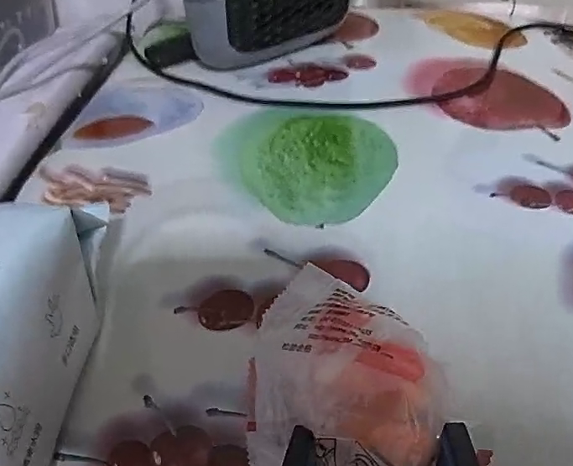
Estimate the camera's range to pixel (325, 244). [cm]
Around 19 centimeters

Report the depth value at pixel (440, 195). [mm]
Around 211 millimeters

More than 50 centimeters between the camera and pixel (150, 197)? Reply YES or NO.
NO

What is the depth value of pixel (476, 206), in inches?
Around 8 inches

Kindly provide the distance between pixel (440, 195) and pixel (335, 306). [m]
Around 0.10 meters

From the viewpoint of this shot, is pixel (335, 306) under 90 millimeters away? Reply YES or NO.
NO

